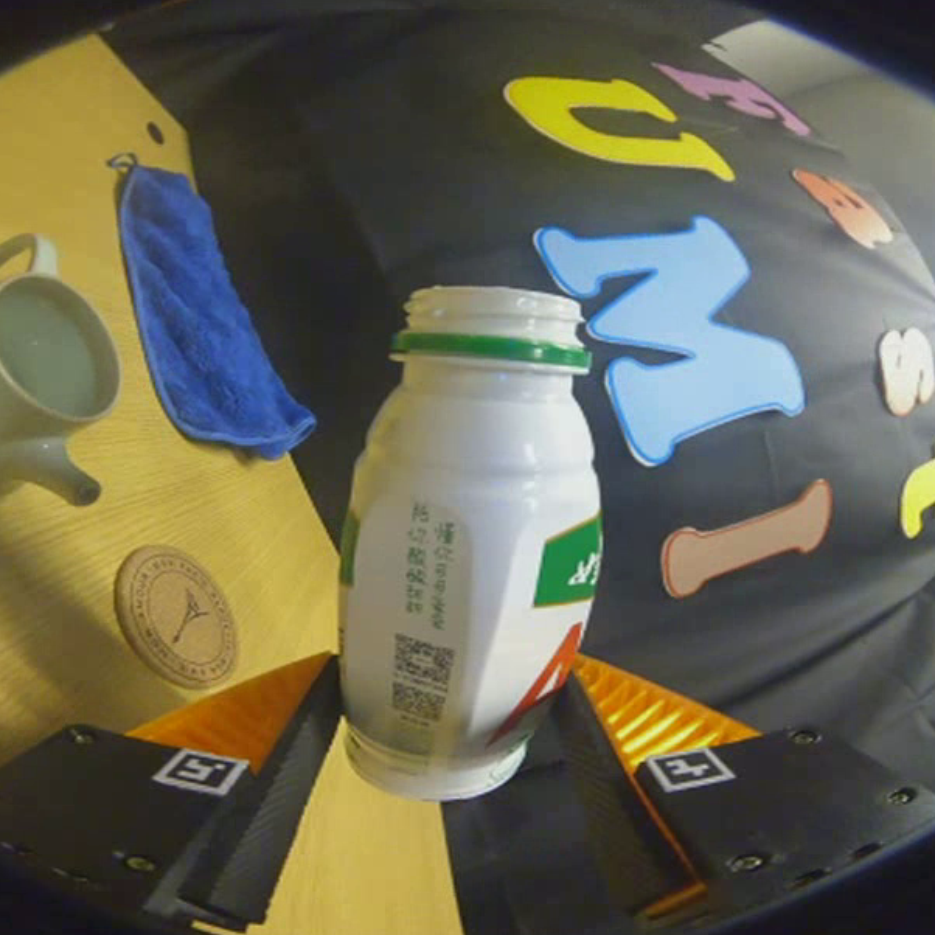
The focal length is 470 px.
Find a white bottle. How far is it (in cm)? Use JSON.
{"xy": [476, 513], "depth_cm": 8.6}
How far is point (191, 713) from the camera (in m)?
0.099
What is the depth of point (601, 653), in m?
0.639
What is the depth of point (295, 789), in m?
0.091
